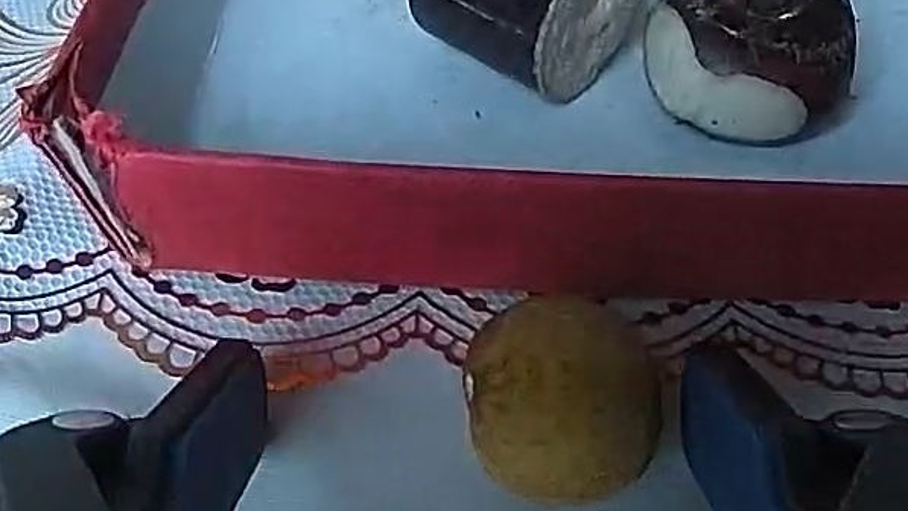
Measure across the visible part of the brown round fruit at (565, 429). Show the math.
Real size ≈ 3.0 cm
Edge pixels: (565, 295), (565, 505)
Apparent size = 505 - 295 = 210 px
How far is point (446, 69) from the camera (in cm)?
23.5
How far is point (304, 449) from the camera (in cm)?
16.0
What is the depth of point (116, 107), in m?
0.19
